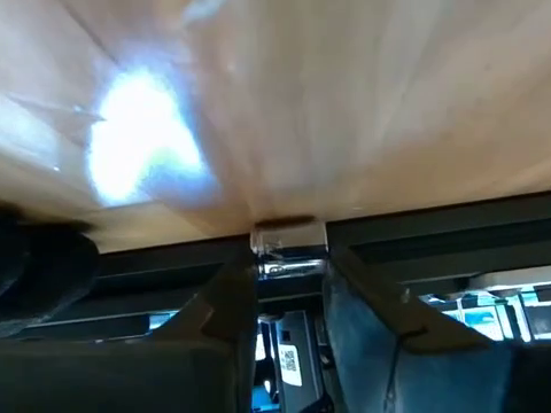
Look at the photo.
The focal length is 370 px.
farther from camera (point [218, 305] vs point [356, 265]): point [356, 265]
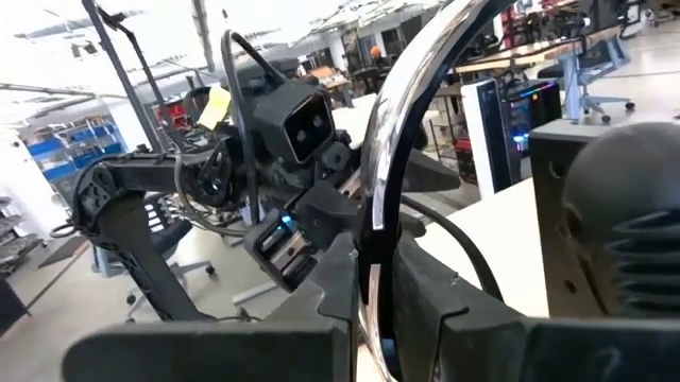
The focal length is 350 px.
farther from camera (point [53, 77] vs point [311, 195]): point [53, 77]
